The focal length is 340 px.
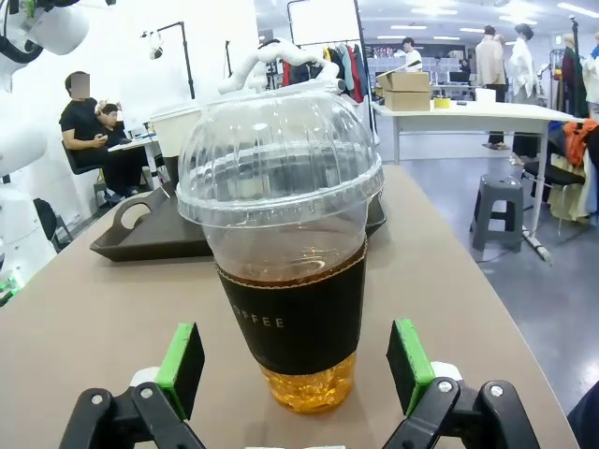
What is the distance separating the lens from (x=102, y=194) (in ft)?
11.076

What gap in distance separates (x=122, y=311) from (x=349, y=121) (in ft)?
0.994

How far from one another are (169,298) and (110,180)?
2.898 metres

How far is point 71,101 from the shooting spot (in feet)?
7.244

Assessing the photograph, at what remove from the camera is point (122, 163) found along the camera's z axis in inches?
106.25

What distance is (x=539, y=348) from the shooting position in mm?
1123

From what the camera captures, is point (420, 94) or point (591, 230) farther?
point (591, 230)

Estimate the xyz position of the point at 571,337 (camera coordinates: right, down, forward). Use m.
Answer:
(1.208, 0.465, 1.112)

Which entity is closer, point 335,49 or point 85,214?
point 85,214

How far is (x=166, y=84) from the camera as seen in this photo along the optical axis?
88.37 inches

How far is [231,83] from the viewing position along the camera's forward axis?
197.4 centimetres

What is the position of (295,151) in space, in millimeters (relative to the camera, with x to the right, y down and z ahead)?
(-2, -28, 115)

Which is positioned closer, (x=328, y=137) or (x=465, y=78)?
(x=328, y=137)

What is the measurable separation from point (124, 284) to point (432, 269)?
343 millimetres

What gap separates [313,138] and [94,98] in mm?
3237

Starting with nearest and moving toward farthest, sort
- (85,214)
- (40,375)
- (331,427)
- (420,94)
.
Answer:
(331,427), (40,375), (420,94), (85,214)

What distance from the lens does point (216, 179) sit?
4.73 inches

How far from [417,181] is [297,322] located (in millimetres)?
3250

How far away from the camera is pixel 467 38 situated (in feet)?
15.327

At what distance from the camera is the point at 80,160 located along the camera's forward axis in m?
2.468

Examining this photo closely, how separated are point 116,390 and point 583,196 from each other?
2.703 m

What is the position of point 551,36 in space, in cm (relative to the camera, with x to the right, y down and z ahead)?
(435.3, -341.2, 394.7)

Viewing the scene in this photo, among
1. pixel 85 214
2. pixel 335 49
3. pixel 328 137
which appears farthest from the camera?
pixel 335 49
